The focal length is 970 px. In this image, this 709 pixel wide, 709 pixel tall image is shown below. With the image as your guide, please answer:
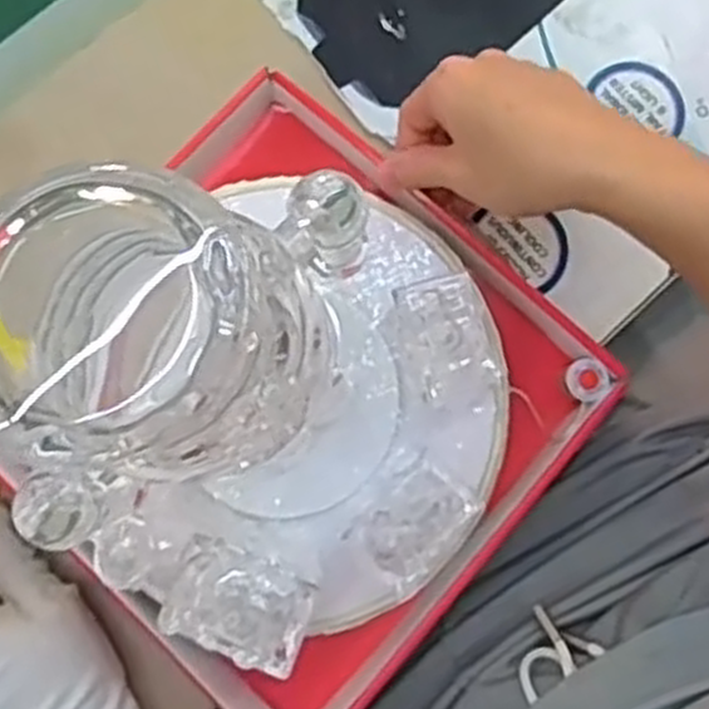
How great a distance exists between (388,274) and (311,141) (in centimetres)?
9.7

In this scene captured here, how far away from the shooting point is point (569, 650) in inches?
17.43

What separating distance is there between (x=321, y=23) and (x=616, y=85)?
168mm

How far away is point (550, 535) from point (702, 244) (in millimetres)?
179

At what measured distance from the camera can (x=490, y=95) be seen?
0.400 meters

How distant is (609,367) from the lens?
1.541 ft

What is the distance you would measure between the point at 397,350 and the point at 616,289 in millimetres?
133

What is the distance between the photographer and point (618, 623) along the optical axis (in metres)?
0.438

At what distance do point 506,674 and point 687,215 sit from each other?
0.215 meters

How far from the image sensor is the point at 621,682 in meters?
0.415

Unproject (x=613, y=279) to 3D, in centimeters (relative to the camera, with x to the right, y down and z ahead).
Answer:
(13.7, -4.2, 51.0)

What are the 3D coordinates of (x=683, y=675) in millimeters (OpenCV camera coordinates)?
(130, 123, 404)

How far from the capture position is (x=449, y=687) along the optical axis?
1.535ft

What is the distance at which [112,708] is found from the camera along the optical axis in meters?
0.470

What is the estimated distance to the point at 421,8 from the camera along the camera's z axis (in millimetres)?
519

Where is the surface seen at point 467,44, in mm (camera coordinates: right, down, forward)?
(63, -174, 517)

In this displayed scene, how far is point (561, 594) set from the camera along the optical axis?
0.466m
